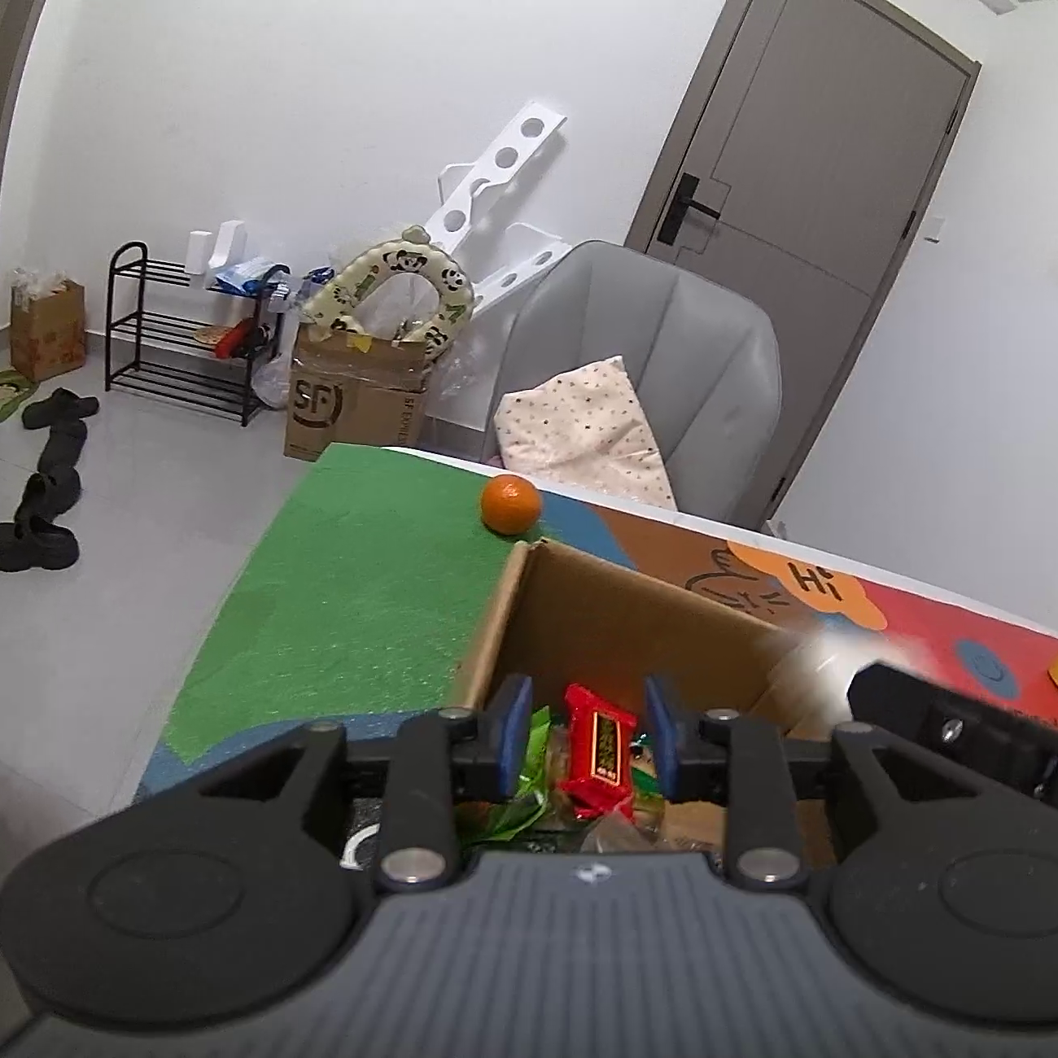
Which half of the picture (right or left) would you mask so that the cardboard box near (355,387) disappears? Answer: Left
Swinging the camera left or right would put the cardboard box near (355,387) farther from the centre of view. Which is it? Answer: Right
